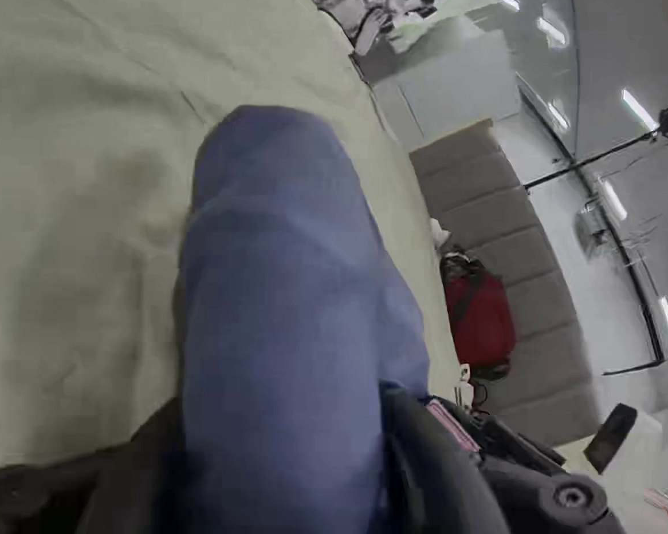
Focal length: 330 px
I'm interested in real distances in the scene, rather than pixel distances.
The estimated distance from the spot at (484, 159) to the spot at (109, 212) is 1215 millimetres.
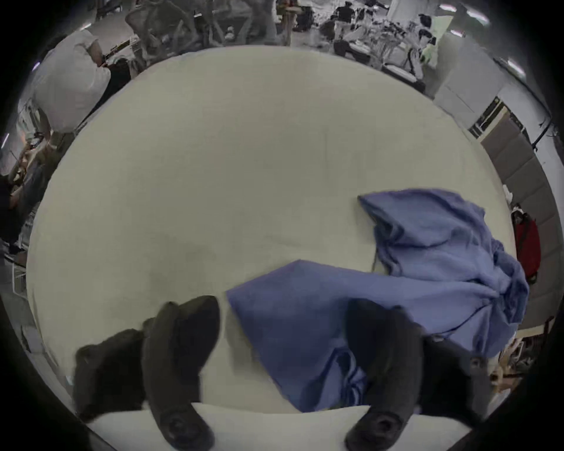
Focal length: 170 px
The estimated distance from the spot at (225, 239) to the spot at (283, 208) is 59 millimetres.
